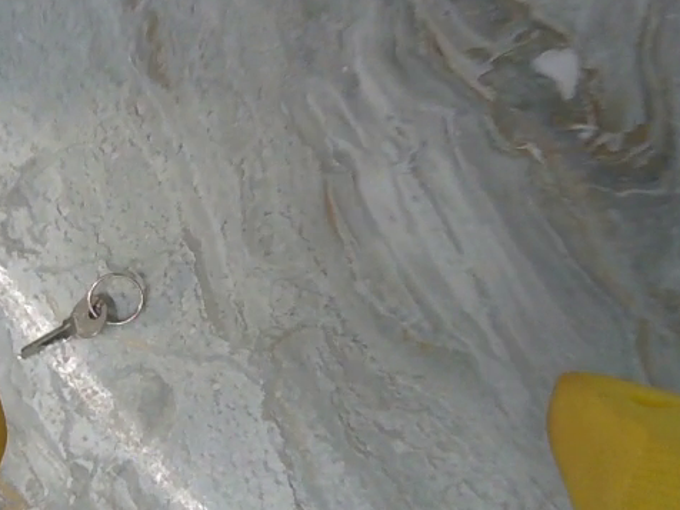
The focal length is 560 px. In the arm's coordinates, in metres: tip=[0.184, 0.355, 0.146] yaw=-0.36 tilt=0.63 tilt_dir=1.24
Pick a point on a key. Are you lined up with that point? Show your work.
Key: pixel (67, 326)
Going straight down, the gripper lands at: (284, 345)
Error right in the picture ≈ -0.083 m
Error up in the picture ≈ 0.008 m
Picture right, in the arm's axes = (cos(yaw), sin(yaw)) = (cos(-0.36), sin(-0.36)) = (0.936, -0.352)
Picture up, in the arm's axes = (-sin(yaw), cos(yaw)) = (0.352, 0.936)
Move = error right × picture right + error up × picture up = -0.083 × (0.936, -0.352) + 0.008 × (0.352, 0.936) = (-0.075, 0.037) m
New position = tip + move = (0.184, 0.355) + (-0.075, 0.037) = (0.109, 0.392) m
Length of the move = √((-0.075)² + 0.037²) = 0.084 m
Lined up (within 0.02 m)? 0.084 ≥ 0.02, so no
